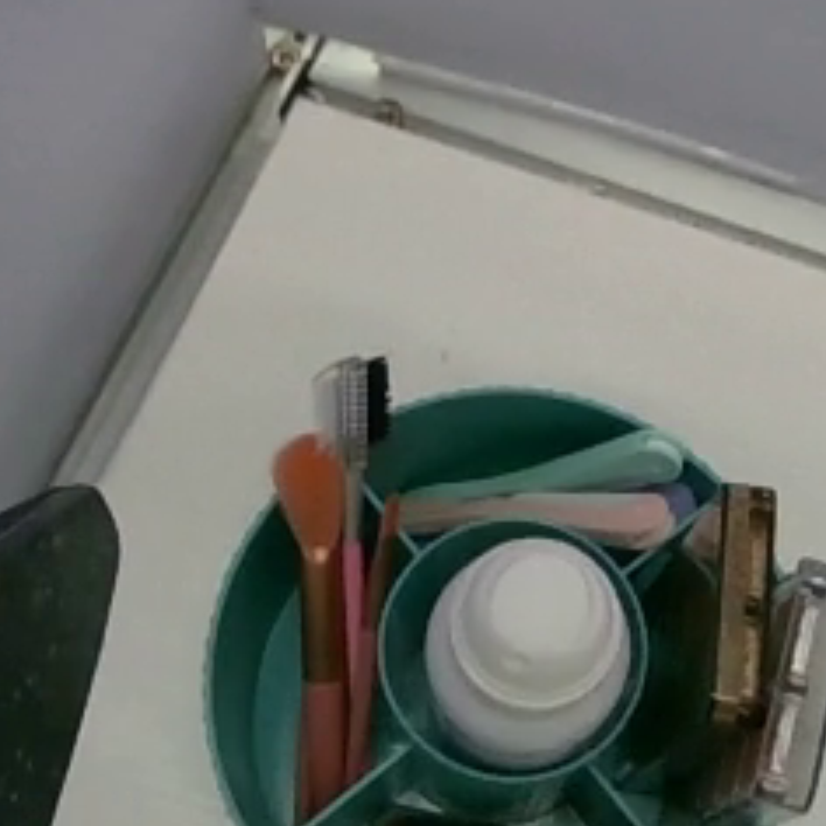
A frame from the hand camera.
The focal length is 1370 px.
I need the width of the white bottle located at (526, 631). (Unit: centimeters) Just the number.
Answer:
4.2
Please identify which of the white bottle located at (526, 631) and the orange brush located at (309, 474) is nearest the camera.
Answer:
white bottle
